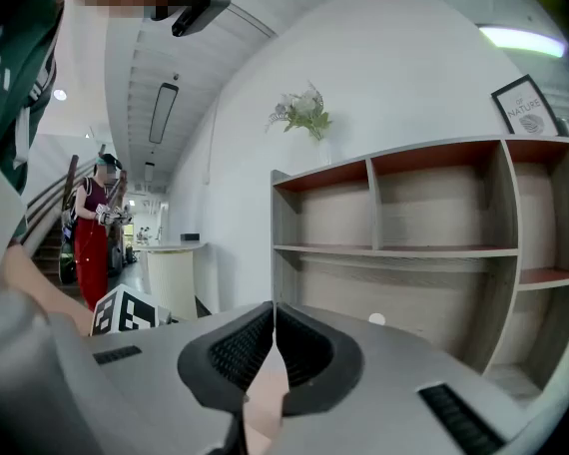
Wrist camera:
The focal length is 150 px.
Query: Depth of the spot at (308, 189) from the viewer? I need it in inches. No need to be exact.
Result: 22 inches
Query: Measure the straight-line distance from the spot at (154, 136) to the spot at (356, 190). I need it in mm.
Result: 2686 millimetres
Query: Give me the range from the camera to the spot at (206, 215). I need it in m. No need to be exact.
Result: 1.31 metres
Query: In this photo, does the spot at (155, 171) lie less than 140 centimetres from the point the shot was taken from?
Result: No
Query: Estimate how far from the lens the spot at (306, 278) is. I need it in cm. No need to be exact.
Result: 56 centimetres
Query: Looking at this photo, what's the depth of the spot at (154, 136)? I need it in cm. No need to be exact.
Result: 155 centimetres
